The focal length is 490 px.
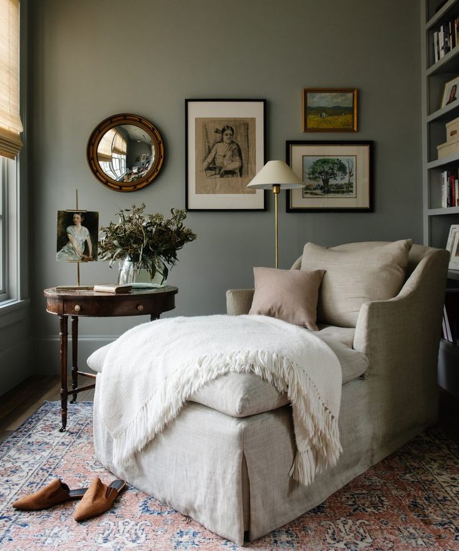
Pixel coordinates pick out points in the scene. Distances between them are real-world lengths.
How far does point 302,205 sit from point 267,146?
1.60 feet

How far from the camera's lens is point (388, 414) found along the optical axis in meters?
2.15

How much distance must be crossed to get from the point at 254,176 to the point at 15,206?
5.41 ft

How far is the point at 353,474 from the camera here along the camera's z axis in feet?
6.39

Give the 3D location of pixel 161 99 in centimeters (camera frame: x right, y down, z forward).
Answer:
(-48, -124, 346)

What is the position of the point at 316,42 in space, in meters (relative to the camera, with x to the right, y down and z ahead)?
(0.61, -1.65, 3.45)

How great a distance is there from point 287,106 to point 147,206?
48.2 inches

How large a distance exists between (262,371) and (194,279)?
6.60ft

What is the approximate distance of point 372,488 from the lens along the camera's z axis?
1877mm

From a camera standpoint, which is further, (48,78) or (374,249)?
(48,78)

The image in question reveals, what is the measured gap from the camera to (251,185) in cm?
312

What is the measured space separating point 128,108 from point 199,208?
861 millimetres

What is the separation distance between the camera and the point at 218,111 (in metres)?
3.44

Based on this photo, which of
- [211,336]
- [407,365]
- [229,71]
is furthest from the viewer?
[229,71]

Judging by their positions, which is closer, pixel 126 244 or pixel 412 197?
pixel 126 244

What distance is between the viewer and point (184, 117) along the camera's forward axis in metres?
3.46

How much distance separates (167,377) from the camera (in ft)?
5.55

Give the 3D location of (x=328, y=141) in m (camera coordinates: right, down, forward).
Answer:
(0.70, -0.95, 3.47)

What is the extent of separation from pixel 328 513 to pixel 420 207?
246cm

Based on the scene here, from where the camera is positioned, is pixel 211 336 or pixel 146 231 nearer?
pixel 211 336

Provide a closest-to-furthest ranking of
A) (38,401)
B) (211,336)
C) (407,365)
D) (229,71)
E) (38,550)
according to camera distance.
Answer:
(38,550)
(211,336)
(407,365)
(38,401)
(229,71)

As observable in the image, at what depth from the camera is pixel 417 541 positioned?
60.2 inches

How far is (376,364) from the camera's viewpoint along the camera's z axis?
83.0 inches
